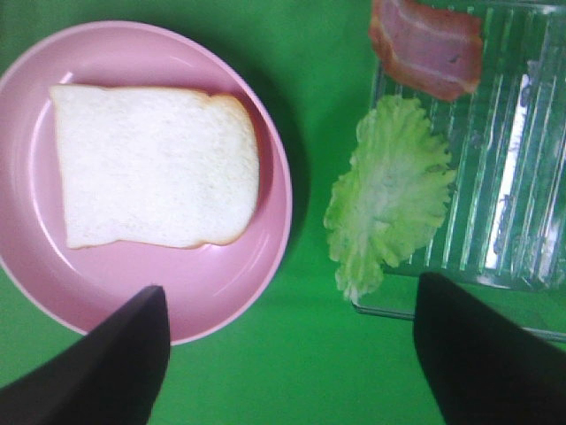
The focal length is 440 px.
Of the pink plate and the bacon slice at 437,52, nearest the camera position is the bacon slice.
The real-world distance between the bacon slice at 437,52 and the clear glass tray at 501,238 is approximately 5 inches.
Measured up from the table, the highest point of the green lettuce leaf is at 3 inches.
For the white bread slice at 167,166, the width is 5 inches.
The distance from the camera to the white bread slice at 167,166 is 11 inches.
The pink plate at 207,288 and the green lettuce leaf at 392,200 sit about 5 inches from each other.
